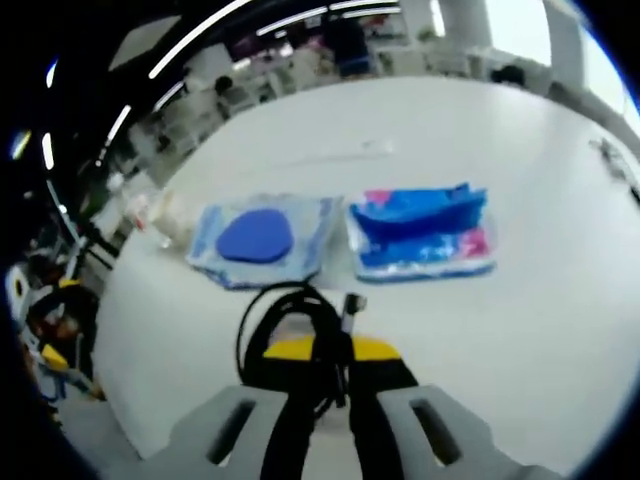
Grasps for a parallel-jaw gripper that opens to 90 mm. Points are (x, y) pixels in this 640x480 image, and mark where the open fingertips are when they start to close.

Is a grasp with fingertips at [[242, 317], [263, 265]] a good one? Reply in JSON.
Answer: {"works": false, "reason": "slips"}

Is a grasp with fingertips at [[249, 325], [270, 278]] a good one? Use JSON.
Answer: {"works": false, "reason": "slips"}

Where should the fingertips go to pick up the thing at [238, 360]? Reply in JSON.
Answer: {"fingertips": [[265, 325], [287, 267]]}

